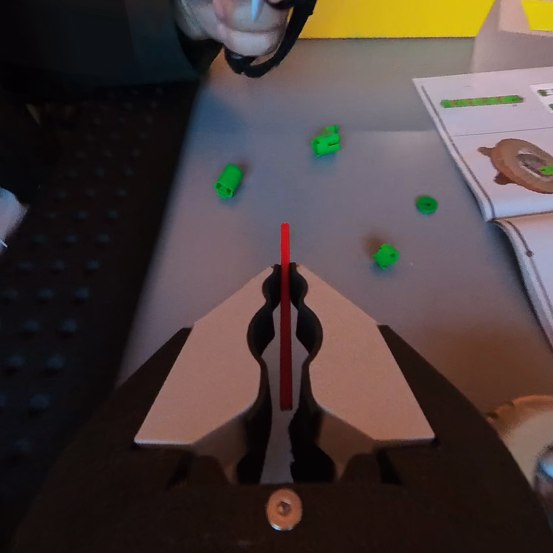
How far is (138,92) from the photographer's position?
1.023 ft

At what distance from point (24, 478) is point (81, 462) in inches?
5.31

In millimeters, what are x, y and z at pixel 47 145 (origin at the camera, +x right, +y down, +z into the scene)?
(-197, -112, 284)

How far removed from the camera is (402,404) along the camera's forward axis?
0.07 meters

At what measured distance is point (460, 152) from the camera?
0.28 metres

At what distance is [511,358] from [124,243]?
26.5 centimetres

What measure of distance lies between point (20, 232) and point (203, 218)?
0.415 feet

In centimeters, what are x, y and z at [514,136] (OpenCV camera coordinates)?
(21.9, -12.7, 28.2)

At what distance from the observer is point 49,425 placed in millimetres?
159

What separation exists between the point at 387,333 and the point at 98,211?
0.23 metres

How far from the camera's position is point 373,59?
0.36 meters

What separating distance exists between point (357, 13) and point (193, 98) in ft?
0.69

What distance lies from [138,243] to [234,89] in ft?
0.71

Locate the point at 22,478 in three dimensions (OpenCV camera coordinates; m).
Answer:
(-0.122, 0.098, 0.148)

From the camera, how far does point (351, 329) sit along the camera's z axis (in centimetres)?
9.3

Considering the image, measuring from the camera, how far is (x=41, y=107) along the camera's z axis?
0.36 metres

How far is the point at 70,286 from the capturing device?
0.663ft

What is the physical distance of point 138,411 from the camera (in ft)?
0.23
